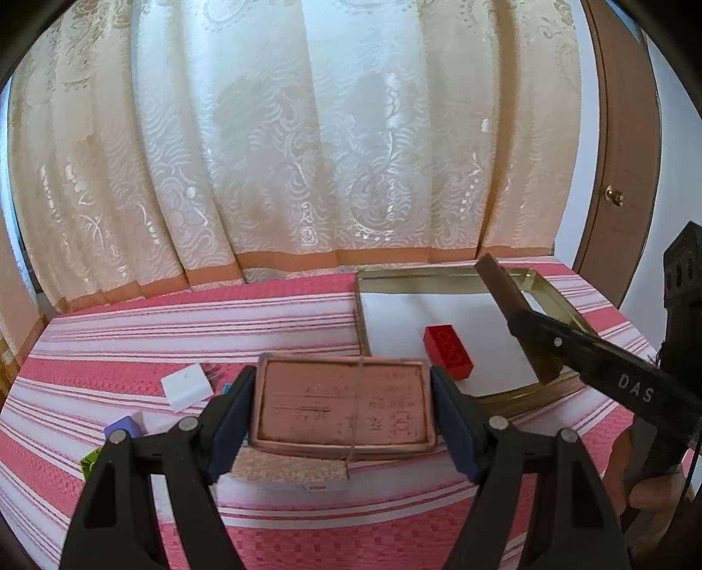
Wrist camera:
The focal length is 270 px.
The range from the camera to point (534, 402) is 194 millimeters.
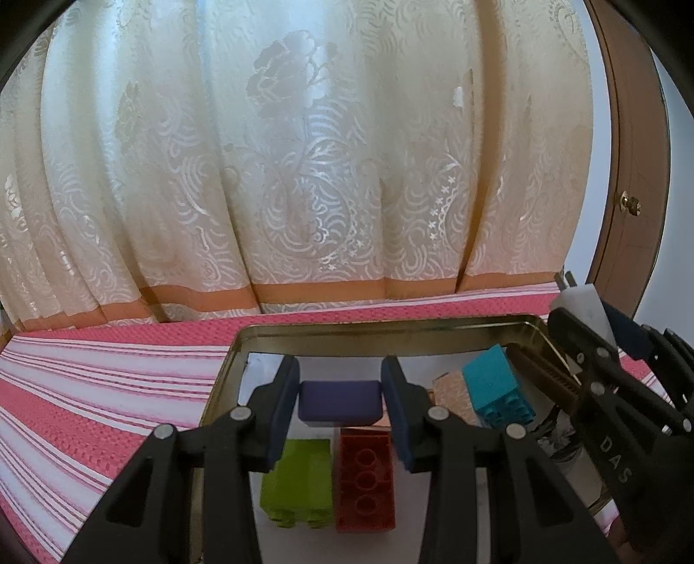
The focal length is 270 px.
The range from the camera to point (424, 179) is 255 millimeters.
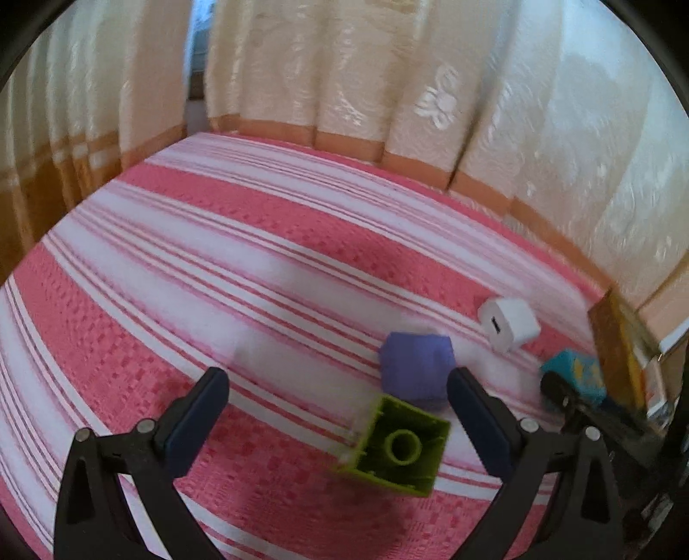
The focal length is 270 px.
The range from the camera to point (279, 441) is 106 millimeters.
